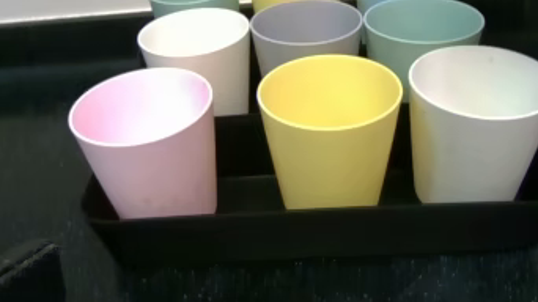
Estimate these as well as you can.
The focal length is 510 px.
Across the image, toward the white cup at <486, 90>, which way does the tray at <252, 232> need to go? Left or right?
right

To place the pink cup at <140, 115> at the yellow cup at <329, 96>, which direction across the image would it travel, left or right?
right

Starting from the pink cup at <140, 115>, which way in the image do you go to reach the tray at <252, 232>: up or down?
down

